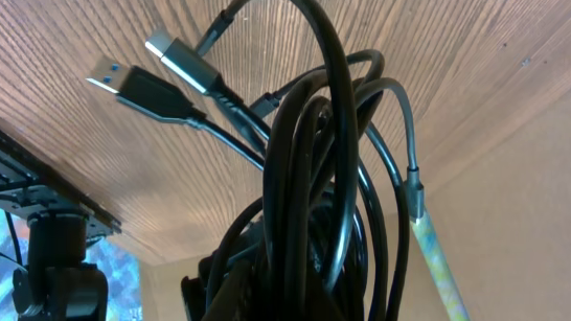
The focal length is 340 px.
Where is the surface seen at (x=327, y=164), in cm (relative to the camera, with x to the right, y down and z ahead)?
(1.2, 0.1, 9.6)

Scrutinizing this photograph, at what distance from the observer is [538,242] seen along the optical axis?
64.9 centimetres

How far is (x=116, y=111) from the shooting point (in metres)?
0.33

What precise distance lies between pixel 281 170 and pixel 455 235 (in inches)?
37.31

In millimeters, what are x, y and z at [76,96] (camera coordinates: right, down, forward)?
(-184, -56, 294)

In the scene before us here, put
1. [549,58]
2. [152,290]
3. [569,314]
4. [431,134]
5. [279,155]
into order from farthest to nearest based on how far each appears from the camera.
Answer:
[152,290] → [569,314] → [431,134] → [549,58] → [279,155]

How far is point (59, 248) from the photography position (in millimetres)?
402

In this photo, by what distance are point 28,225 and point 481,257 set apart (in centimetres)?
89.4

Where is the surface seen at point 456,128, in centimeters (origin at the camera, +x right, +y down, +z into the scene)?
(28.0, -5.3, 56.0)

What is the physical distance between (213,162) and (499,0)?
0.37 metres

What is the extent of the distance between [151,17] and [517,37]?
0.38 metres

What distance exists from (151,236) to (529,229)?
754 millimetres

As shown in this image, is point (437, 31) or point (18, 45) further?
point (437, 31)

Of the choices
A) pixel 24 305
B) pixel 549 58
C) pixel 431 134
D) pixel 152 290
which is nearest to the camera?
pixel 24 305

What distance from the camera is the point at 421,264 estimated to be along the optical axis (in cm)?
100.9

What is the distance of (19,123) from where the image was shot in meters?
0.31

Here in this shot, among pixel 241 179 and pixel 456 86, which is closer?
pixel 456 86

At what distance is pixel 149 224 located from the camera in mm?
632

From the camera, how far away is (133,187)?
481mm

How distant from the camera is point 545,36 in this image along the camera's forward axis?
0.38 metres

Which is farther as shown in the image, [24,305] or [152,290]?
[152,290]

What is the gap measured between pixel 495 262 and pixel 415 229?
281mm

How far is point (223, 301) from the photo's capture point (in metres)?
0.07
